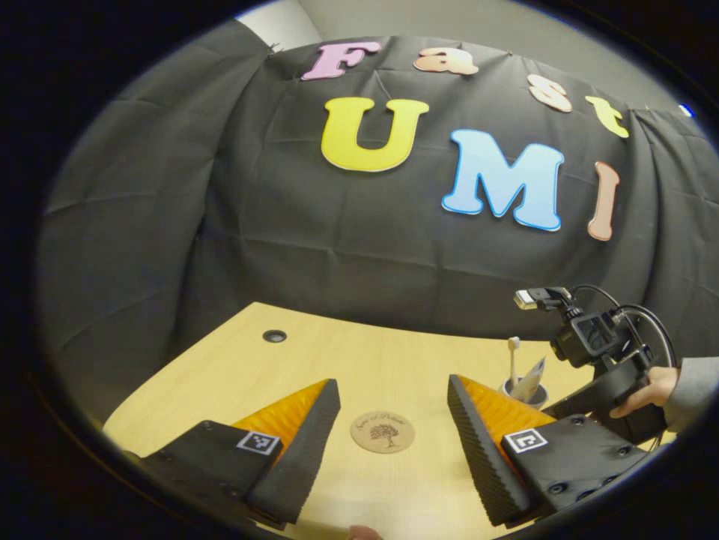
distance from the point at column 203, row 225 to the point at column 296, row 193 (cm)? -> about 43.3 cm
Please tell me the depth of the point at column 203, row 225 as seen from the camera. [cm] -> about 79.5 cm
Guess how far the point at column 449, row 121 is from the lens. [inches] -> about 24.1 in
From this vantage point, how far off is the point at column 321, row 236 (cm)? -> about 75.1 cm
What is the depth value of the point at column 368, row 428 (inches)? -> about 11.9 in
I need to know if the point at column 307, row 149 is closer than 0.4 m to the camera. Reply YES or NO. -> NO
